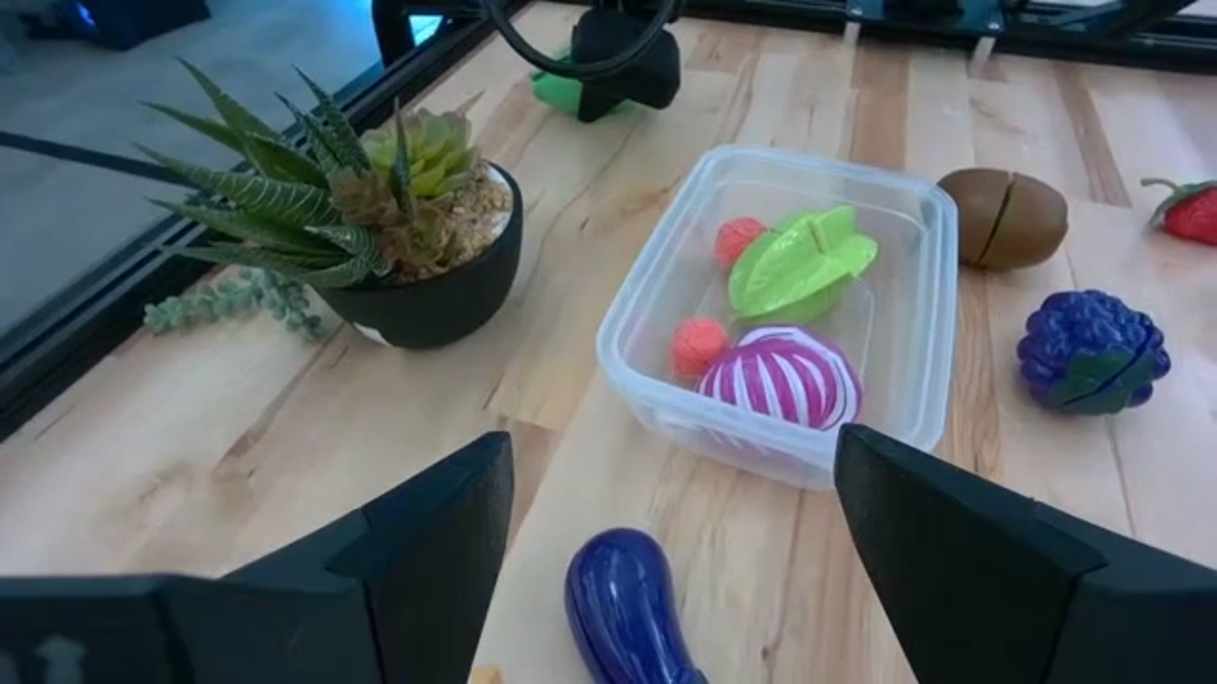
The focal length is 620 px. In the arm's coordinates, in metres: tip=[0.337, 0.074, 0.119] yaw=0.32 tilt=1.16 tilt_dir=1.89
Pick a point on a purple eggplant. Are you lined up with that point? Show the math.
Purple eggplant: at (628, 608)
Going straight down, the gripper lands at: (646, 661)
Error right in the image ~ -0.006 m
Error up in the image ~ 0.015 m
Image right, in the arm's axes = (cos(yaw), sin(yaw)) = (cos(0.32), sin(0.32)) = (0.949, 0.315)
Image up, in the arm's axes = (-sin(yaw), cos(yaw)) = (-0.315, 0.949)
Move = error right * image right + error up * image up = -0.006 * (0.949, 0.315) + 0.015 * (-0.315, 0.949) = (-0.010, 0.012) m
Goal = tip + move = (0.337, 0.074) + (-0.010, 0.012) = (0.327, 0.086) m
Distance to move = sqrt((-0.010)**2 + 0.012**2) = 0.016 m
Lined up (within 0.02 m)? 0.016 < 0.02, so yes
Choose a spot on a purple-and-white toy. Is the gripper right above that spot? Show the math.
Purple-and-white toy: at (780, 377)
Going straight down, the gripper lands at: (646, 661)
Error right in the image ~ 0.051 m
Error up in the image ~ 0.091 m
Image right, in the arm's axes = (cos(yaw), sin(yaw)) = (cos(0.32), sin(0.32)) = (0.949, 0.315)
Image up, in the arm's axes = (-sin(yaw), cos(yaw)) = (-0.315, 0.949)
Move = error right * image right + error up * image up = 0.051 * (0.949, 0.315) + 0.091 * (-0.315, 0.949) = (0.020, 0.102) m
Goal = tip + move = (0.337, 0.074) + (0.020, 0.102) = (0.357, 0.176) m
Distance to move = sqrt(0.020**2 + 0.102**2) = 0.104 m
Lined up (within 0.02 m)? 0.104 >= 0.02, so no
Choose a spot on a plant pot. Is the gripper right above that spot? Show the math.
Plant pot: at (428, 285)
Going straight down, the gripper lands at: (646, 661)
Error right in the image ~ -0.085 m
Error up in the image ~ 0.129 m
Image right, in the arm's axes = (cos(yaw), sin(yaw)) = (cos(0.32), sin(0.32)) = (0.949, 0.315)
Image up, in the arm's axes = (-sin(yaw), cos(yaw)) = (-0.315, 0.949)
Move = error right * image right + error up * image up = -0.085 * (0.949, 0.315) + 0.129 * (-0.315, 0.949) = (-0.121, 0.096) m
Goal = tip + move = (0.337, 0.074) + (-0.121, 0.096) = (0.216, 0.170) m
Distance to move = sqrt((-0.121)**2 + 0.096**2) = 0.154 m
Lined up (within 0.02 m)? 0.154 >= 0.02, so no
